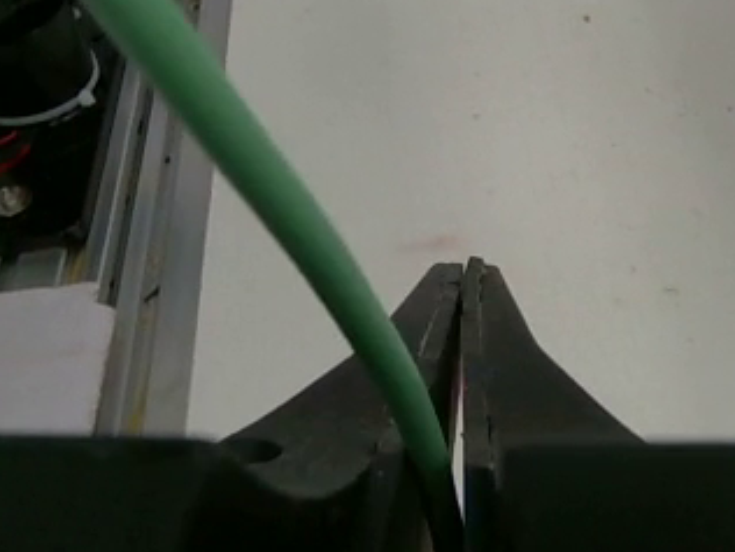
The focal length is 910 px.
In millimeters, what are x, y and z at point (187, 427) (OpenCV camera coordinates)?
(-68, 58, 375)

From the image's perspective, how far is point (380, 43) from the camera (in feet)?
1.692

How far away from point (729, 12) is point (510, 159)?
0.177 m

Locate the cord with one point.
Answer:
(177,80)

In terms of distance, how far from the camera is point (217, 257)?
0.425 meters

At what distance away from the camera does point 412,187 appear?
0.440 m

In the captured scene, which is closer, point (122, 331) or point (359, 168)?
point (122, 331)

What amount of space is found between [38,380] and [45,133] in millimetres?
143

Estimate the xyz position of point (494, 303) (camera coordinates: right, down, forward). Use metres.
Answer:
(0.017, 0.004, 0.124)

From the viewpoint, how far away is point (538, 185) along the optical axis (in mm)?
430

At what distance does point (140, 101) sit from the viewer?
0.509m

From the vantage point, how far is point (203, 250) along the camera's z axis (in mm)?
435

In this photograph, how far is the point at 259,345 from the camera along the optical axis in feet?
1.288

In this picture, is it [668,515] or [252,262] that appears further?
[252,262]

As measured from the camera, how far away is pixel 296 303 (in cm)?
40.4

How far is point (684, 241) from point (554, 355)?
0.086 m

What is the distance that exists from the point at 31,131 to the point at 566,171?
26.7 cm
